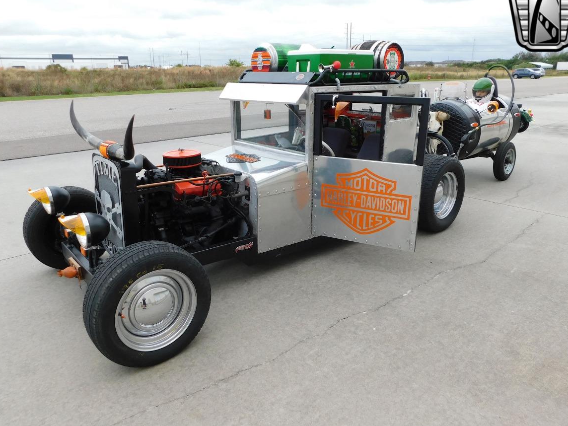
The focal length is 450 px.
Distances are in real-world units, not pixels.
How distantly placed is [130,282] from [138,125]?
40.9 feet

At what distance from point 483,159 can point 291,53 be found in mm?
6763

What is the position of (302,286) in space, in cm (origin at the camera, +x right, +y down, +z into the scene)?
(17, 67, 410)

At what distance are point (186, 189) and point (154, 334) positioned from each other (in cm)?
127

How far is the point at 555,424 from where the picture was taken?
257cm

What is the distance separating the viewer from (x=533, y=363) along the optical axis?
10.1 feet

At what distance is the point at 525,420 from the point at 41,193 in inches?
149

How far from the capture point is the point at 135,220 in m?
3.44

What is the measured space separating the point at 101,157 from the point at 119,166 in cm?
54

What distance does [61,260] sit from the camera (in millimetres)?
4305

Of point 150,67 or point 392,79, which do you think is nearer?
point 392,79

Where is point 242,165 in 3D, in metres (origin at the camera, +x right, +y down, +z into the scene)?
(-0.39, -0.45, 4.23)

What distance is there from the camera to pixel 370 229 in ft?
13.6

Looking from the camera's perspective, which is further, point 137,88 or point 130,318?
point 137,88

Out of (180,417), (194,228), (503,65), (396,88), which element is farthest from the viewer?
(503,65)

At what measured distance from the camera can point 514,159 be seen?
8.05 metres

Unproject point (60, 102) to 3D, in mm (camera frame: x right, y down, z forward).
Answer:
(-10598, -5261, 21220)

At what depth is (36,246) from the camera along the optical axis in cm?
411

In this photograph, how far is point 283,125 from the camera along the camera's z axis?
455 centimetres

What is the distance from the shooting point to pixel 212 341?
3.32 m

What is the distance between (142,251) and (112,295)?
321 millimetres

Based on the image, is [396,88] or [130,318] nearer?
[130,318]

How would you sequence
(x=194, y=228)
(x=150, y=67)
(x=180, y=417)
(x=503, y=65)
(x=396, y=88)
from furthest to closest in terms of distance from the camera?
(x=150, y=67)
(x=503, y=65)
(x=396, y=88)
(x=194, y=228)
(x=180, y=417)
